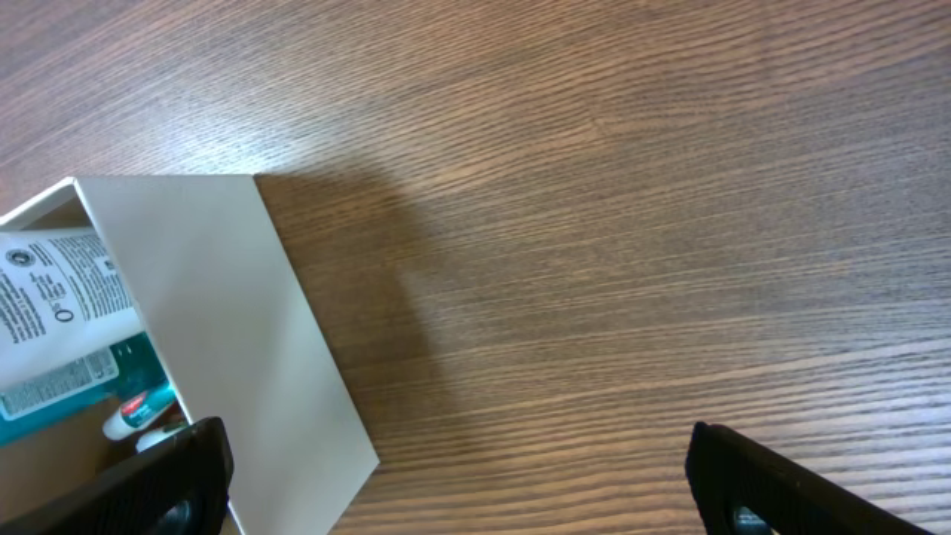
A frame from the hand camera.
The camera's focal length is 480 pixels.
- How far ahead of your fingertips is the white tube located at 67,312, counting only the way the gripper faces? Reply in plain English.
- 87 mm.
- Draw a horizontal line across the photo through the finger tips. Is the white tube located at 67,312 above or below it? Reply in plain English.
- The white tube located at 67,312 appears above the finger tips in the photo.
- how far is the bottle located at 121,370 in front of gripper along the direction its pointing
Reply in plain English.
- 147 mm more.
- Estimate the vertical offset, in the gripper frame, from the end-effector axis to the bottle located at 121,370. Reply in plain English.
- The up/down offset of the bottle located at 121,370 from the tool axis, in the end effector's frame, is 94 mm down.
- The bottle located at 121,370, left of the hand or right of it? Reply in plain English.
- left
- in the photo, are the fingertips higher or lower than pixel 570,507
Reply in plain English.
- In the photo, the fingertips appear higher than pixel 570,507.
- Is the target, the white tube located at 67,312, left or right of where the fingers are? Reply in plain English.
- Pretty sure it's left.
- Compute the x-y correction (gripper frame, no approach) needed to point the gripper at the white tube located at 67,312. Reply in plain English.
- Move the gripper 156 mm to the left and 22 mm down.
